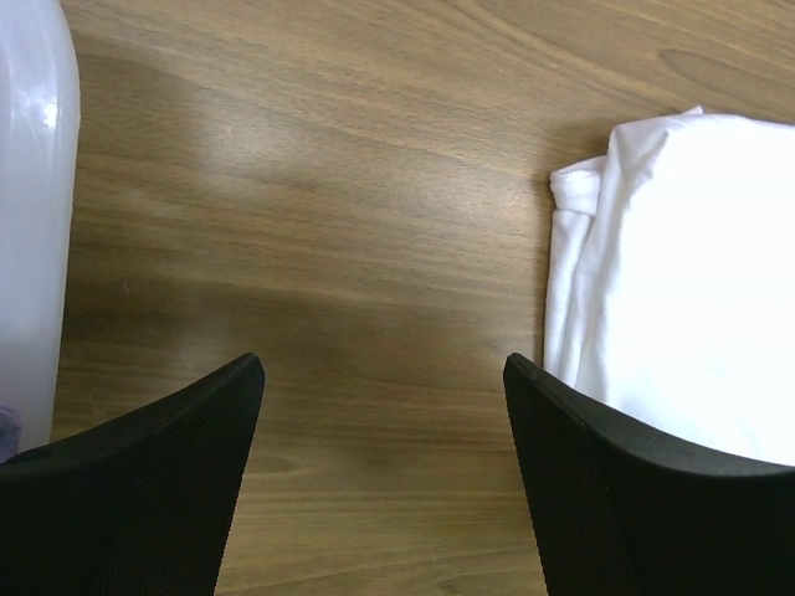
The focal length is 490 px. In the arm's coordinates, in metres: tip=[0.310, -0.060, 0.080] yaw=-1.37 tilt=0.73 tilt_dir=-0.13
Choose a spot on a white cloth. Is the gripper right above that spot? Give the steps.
White cloth: pixel (672, 291)
Spot straight below the gripper: (343, 318)
Error right in the picture ~ 0.153 m
Error up in the picture ~ 0.009 m
Picture right, in the arm's axes = (cos(yaw), sin(yaw)) = (cos(-1.37), sin(-1.37)) = (0.199, -0.980)
Picture up, in the arm's axes = (-sin(yaw), cos(yaw)) = (0.980, 0.199)
Move = error right * picture right + error up * picture up = 0.153 * (0.199, -0.980) + 0.009 * (0.980, 0.199) = (0.039, -0.148) m
Target = tip + move = (0.310, -0.060) + (0.039, -0.148) = (0.349, -0.208) m
Length of the move = sqrt(0.039**2 + (-0.148)**2) = 0.153 m
Lined up (within 0.02 m)? 0.153 >= 0.02, so no
